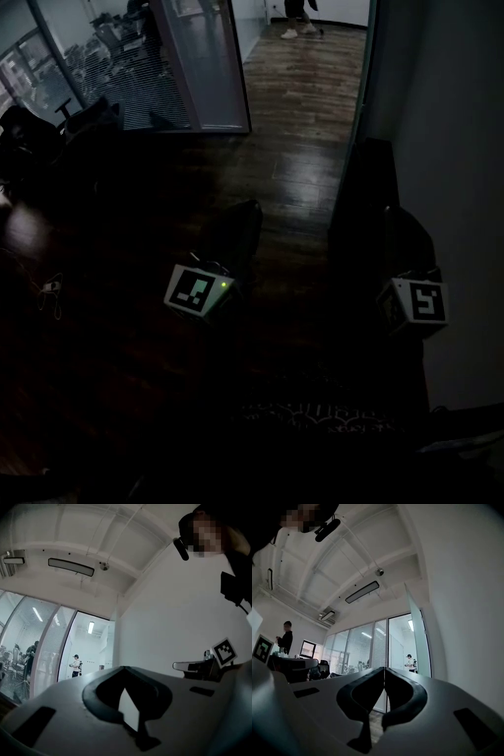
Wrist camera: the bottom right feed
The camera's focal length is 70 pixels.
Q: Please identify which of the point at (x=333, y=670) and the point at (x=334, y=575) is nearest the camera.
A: The point at (x=334, y=575)
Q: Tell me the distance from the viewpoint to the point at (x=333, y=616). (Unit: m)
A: 4.24 metres
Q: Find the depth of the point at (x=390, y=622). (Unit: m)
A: 2.06 metres
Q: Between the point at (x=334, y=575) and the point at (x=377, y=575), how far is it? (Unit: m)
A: 1.78 metres
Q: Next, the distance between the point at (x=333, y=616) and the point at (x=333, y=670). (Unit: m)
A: 3.13 metres
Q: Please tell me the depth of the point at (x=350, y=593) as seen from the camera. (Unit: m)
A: 2.91 metres
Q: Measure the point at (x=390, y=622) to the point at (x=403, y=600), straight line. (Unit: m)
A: 0.75 metres
